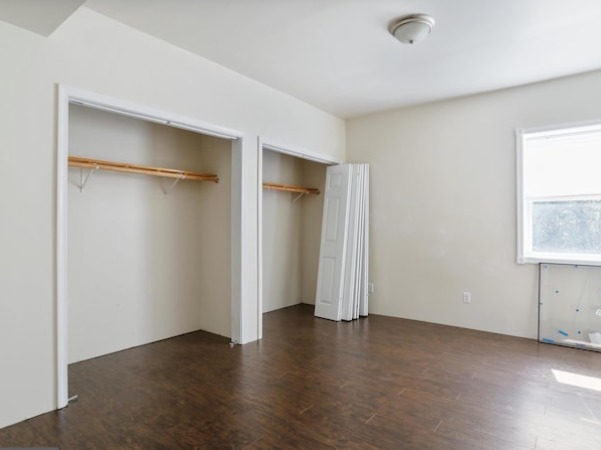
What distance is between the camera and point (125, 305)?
3.68 meters

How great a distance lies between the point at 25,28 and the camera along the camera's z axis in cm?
236

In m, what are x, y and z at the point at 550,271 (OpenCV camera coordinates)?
(2.62, 0.49, 3.91)

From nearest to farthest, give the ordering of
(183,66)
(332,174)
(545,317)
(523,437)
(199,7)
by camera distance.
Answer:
1. (523,437)
2. (199,7)
3. (183,66)
4. (545,317)
5. (332,174)

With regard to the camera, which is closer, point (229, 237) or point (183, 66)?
point (183, 66)

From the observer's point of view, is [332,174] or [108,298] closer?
[108,298]

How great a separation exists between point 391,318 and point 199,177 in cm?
297

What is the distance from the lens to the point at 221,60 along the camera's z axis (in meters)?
3.49

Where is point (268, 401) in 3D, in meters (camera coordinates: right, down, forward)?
(-0.22, 1.21, 2.55)

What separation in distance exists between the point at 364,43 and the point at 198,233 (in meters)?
2.63

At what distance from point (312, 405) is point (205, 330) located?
2137 millimetres

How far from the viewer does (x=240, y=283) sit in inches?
149

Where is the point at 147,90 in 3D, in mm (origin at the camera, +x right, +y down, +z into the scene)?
(-1210, -1069, 2997)

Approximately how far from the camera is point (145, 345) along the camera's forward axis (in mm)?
3772

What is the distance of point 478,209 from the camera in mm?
4332

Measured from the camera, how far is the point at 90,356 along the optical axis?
11.1 feet

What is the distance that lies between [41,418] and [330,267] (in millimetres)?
3424

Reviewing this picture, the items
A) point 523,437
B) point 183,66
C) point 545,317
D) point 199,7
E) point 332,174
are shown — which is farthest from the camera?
point 332,174

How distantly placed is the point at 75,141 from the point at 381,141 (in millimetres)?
3570

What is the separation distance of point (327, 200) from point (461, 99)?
204 centimetres

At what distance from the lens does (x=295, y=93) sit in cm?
431

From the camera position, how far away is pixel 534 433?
85.1 inches
